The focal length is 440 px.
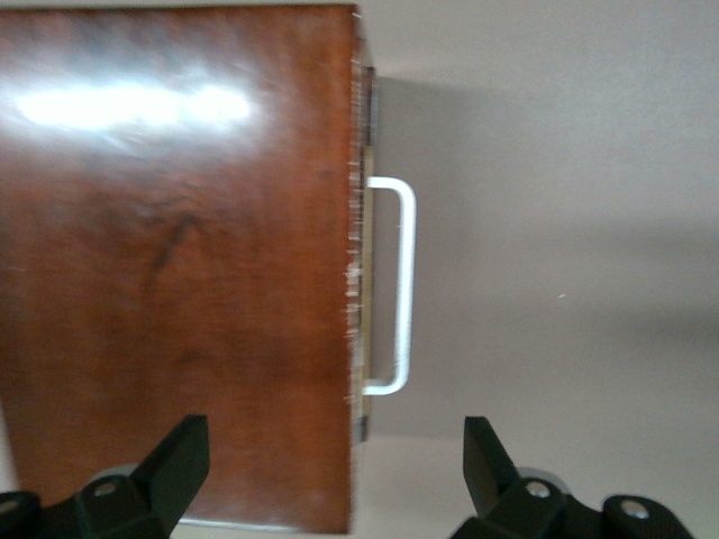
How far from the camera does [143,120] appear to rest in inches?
9.76

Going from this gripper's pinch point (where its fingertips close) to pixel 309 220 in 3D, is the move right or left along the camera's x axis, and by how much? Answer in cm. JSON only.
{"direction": "left", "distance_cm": 2.1}

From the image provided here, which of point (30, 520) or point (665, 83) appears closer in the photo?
point (30, 520)

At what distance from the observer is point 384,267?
47.7cm

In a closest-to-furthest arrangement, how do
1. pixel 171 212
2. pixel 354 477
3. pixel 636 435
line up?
pixel 171 212 < pixel 354 477 < pixel 636 435

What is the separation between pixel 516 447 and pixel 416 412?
0.127m

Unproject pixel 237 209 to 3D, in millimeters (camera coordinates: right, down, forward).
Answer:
(-74, -38, 256)

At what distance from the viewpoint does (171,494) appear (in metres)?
0.125

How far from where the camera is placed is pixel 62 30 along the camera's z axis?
239 millimetres

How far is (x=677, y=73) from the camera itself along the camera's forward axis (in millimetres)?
406

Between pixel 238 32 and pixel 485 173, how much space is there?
0.946 ft

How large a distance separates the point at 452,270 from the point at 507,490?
0.374 m

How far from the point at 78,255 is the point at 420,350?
34.8 cm

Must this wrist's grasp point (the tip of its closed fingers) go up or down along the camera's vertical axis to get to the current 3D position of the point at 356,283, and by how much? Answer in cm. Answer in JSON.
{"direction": "up", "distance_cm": 5.7}

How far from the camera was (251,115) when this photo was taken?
0.794 ft

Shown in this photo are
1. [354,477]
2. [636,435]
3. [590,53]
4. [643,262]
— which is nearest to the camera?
[354,477]

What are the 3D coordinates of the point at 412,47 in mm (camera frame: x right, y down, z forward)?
(48, -220, 420)

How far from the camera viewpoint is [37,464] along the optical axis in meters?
0.318

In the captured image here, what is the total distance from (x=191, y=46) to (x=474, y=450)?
0.242 meters

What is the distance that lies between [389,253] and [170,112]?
0.275 m

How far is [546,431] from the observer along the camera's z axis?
1.672 ft

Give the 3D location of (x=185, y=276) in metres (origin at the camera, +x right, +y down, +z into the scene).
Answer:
(-0.110, 0.002, 0.270)

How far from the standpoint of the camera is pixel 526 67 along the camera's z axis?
41.6cm

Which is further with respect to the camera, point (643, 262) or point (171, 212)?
point (643, 262)

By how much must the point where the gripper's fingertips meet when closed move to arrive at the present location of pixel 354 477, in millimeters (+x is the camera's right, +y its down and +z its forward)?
(4, 79, 137)

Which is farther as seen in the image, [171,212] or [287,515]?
[287,515]

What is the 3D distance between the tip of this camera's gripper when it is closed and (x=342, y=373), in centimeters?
11.4
